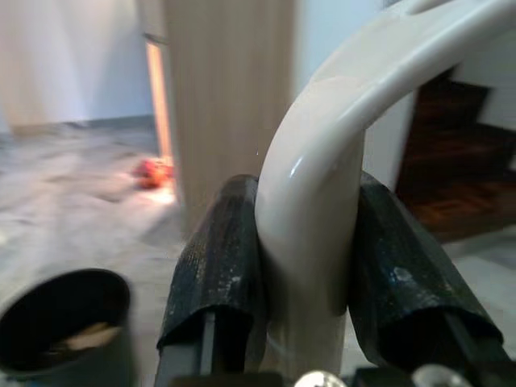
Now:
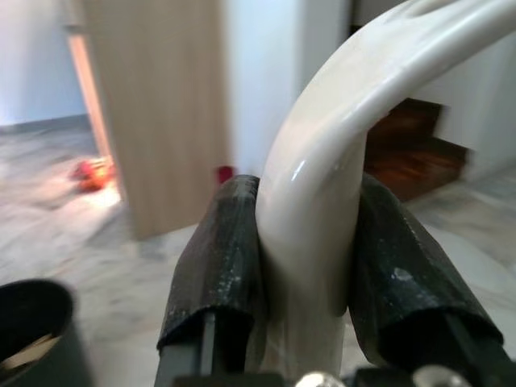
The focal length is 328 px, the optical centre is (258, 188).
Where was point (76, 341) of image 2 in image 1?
[127, 334]
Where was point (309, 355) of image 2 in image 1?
on the gripper
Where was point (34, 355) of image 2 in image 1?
[94, 341]
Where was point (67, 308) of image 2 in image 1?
[122, 298]
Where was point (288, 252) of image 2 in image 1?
on the gripper
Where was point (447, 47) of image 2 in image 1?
moved
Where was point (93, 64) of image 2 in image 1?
[168, 72]
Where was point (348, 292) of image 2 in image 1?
on the gripper
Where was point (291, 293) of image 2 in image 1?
on the gripper
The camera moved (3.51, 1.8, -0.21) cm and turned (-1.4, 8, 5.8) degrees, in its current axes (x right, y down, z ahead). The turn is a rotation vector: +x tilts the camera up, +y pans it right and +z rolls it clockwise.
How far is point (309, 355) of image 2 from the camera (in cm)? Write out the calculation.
Match in image 1: it moves with the camera, so can't triangulate
Estimated depth ≈ 7.7 cm
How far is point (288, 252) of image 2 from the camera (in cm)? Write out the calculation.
Match in image 1: it moves with the camera, so can't triangulate
Estimated depth ≈ 6.2 cm
